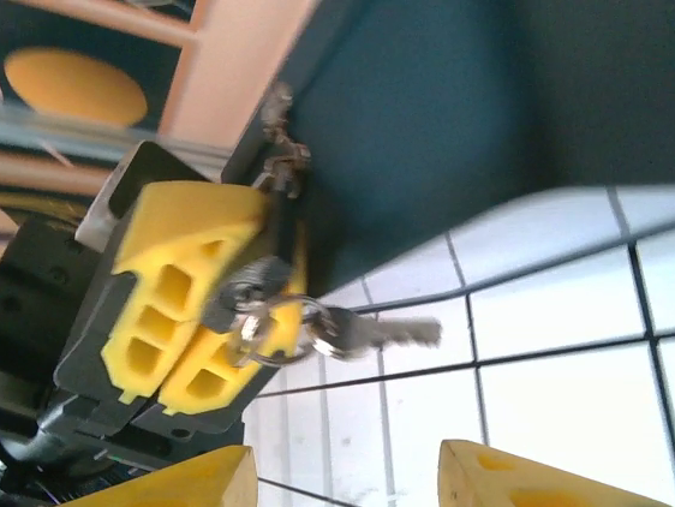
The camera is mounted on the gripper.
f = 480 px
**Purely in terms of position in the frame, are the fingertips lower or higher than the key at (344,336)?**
lower

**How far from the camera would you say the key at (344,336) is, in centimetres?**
11.5

